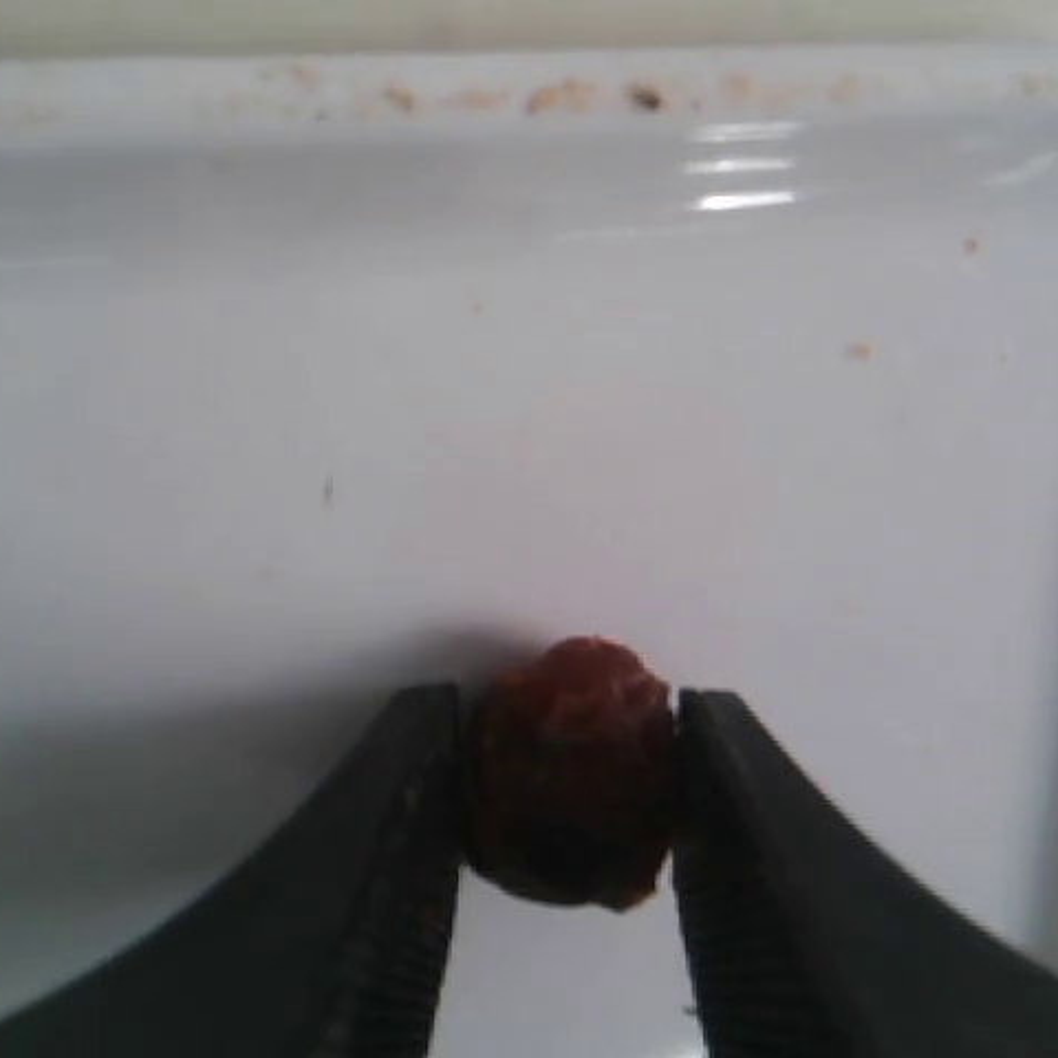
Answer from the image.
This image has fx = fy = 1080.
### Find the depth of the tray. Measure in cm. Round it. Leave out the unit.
10

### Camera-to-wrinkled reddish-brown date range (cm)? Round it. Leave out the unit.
11

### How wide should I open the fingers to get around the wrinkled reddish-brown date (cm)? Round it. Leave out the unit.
2

